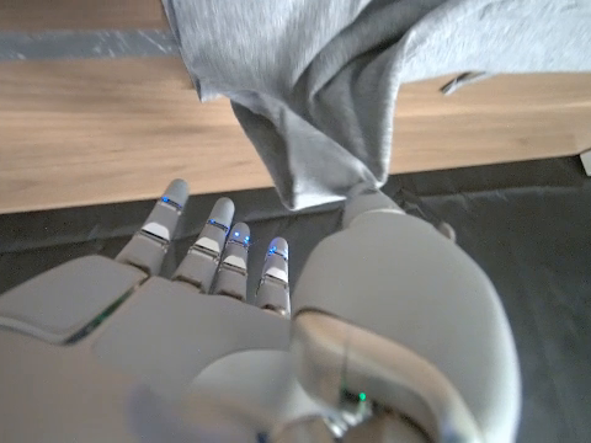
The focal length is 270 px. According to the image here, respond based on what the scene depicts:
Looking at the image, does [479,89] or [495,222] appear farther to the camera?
[495,222]

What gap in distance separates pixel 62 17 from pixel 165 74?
0.06 metres

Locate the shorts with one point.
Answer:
(328, 111)

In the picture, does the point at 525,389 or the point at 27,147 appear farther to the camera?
the point at 525,389

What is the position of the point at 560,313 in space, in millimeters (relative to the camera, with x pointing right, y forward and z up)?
(450, 544, -148)

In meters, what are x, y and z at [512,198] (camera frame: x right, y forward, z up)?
(0.401, 0.584, 0.039)

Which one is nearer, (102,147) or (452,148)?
(102,147)

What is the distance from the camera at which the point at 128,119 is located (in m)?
0.22

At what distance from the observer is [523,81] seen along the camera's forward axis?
1.060 ft

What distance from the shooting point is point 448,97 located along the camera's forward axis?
0.32 m

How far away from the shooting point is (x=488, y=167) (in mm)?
588

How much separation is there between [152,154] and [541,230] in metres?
0.68

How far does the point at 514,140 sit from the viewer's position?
49.5cm

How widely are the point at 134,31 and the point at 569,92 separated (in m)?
0.47

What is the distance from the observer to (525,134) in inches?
18.82

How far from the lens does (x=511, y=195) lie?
1.922 ft

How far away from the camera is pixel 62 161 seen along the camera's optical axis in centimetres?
24.6

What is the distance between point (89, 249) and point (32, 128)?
19.6 centimetres
